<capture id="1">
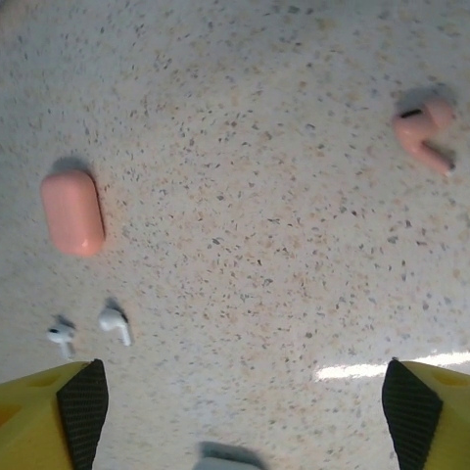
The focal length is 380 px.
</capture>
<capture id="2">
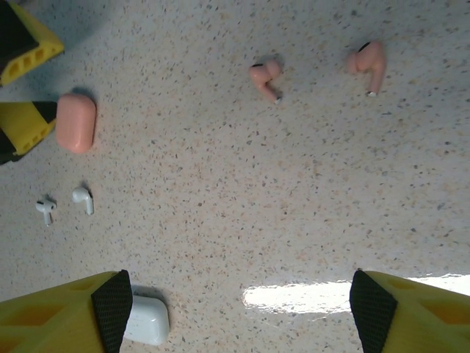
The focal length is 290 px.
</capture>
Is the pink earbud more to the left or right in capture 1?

right

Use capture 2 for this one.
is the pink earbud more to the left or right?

right

